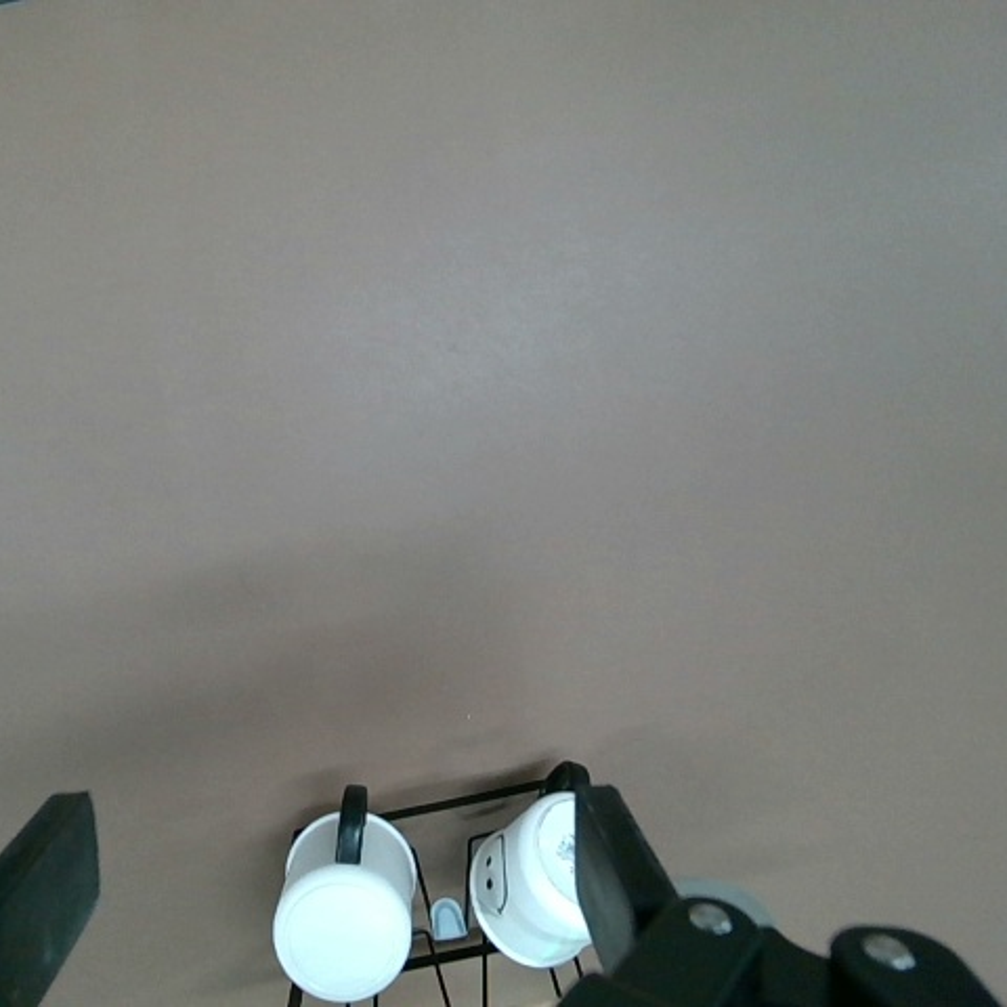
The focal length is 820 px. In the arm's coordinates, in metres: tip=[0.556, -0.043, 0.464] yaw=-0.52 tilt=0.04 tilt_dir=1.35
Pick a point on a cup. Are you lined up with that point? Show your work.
Cup: at (340, 917)
Where the gripper would land: (379, 537)
Error right in the picture ≈ -0.022 m
Error up in the picture ≈ -0.212 m
Picture right, in the arm's axes = (cos(yaw), sin(yaw)) = (cos(-0.52), sin(-0.52)) = (0.868, -0.497)
Picture up, in the arm's axes = (-sin(yaw), cos(yaw)) = (0.497, 0.868)
Move = error right × picture right + error up × picture up = -0.022 × (0.868, -0.497) + (-0.212) × (0.497, 0.868) = (-0.124, -0.173) m
Target = tip + move = (0.556, -0.043) + (-0.124, -0.173) = (0.432, -0.216) m
Distance to move = √((-0.124)² + (-0.173)²) = 0.213 m
Lined up (within 0.02 m)? 0.213 ≥ 0.02, so no
